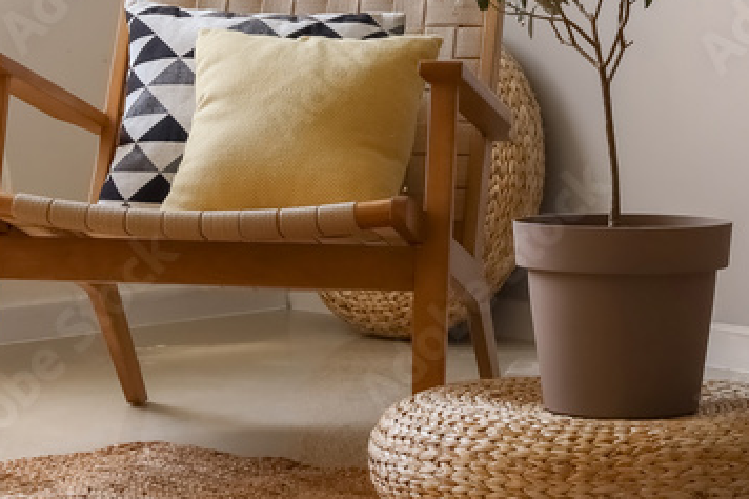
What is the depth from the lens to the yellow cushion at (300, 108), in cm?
293.2
